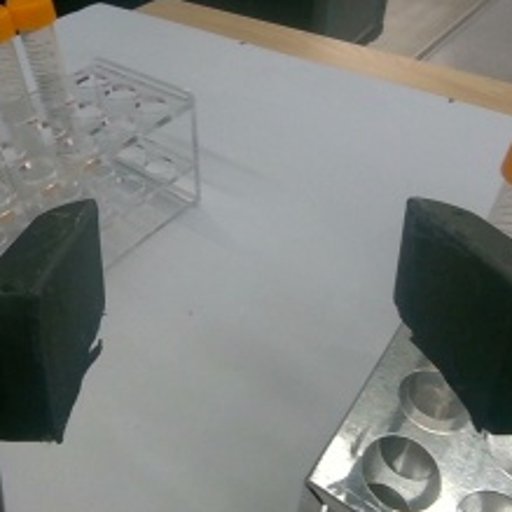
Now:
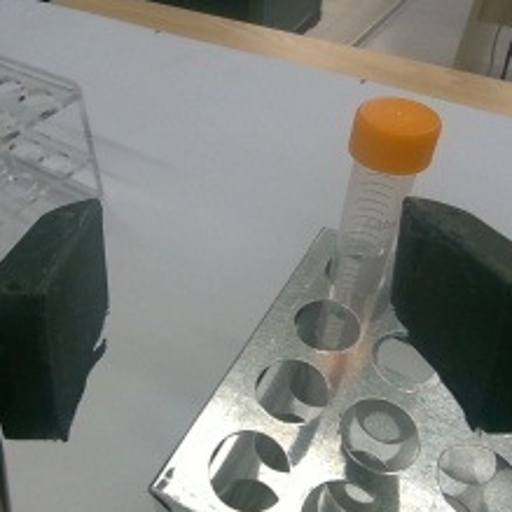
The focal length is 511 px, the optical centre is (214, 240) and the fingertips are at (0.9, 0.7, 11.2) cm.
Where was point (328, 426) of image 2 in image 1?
[472, 438]
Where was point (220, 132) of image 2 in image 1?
[310, 144]
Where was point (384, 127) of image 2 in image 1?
out of view
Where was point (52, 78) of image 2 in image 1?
[167, 87]
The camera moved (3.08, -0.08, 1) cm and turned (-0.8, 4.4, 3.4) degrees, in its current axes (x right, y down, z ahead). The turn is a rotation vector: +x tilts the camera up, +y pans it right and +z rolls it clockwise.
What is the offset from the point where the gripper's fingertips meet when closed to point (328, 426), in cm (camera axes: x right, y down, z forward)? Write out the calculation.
Same point in image 1: (472, 438)
Lens distortion: small
Without the rotation = (472, 438) rotated by (0.8, -4.4, -3.4) degrees = (434, 409)
Parallax in x = 434 - 328 = 106 px
Pixels from centre = 434 - 214 = 220 px
Depth = (focal length * move right - pixels from centre * move ahead) / parallax = (511 * 3.08 - 220 * 1) / 106 = (1573.88 - 220) / 106 = 1353.88 / 106 = 12.8 cm
Right of the camera = (x - centre x) * depth / focal length = (328 - 214) * 12.8 / 511 = 2.9 cm
Down from the camera = (y - centre y) * depth / focal length = (426 - 240) * 12.8 / 511 = 4.7 cm
From the fingertips = (right, down, depth) - fingertips = (2.9, 4.7, 12.8) - (0.9, 0.7, 11.2) = (2.0, 4.0, 1.6) cm
Would closing now pinch that exact spot? no
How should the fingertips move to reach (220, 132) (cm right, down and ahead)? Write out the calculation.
Same point in image 1: (310, 144)
Lens distortion: small
Without the rotation = (310, 144) rotated by (0.8, -4.4, -3.4) degrees = (264, 133)
Parallax in x = 264 - 220 = 44 px
Pixels from centre = 264 - 214 = 50 px
Depth = (focal length * move right - pixels from centre * move ahead) / parallax = (511 * 3.08 - 50 * 1) / 44 = (1573.88 - 50) / 44 = 1523.88 / 44 = 34.6 cm
Right of the camera = (x - centre x) * depth / focal length = (220 - 214) * 34.6 / 511 = 0.4 cm
Down from the camera = (y - centre y) * depth / focal length = (132 - 240) * 34.6 / 511 = -7.3 cm
From the fingertips = (right, down, depth) - fingertips = (0.4, -7.3, 34.6) - (0.9, 0.7, 11.2) = (-0.5, -8.0, 23.4) cm
Would closing now pinch that exact spot? no
